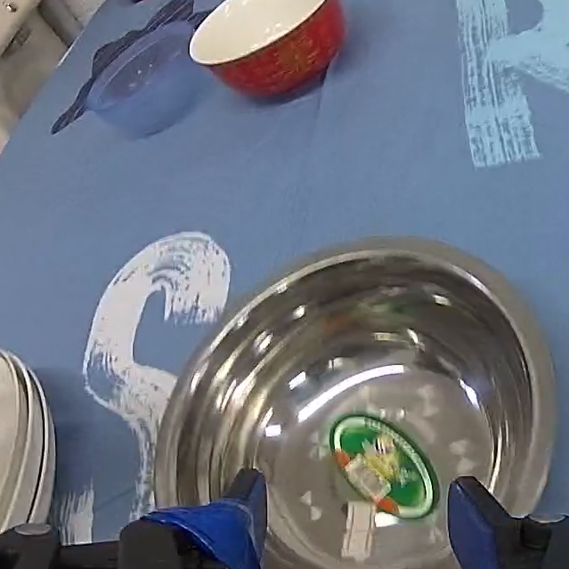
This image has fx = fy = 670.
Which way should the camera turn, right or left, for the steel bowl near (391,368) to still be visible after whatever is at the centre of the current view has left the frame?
right
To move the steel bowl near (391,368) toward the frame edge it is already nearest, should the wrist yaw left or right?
left
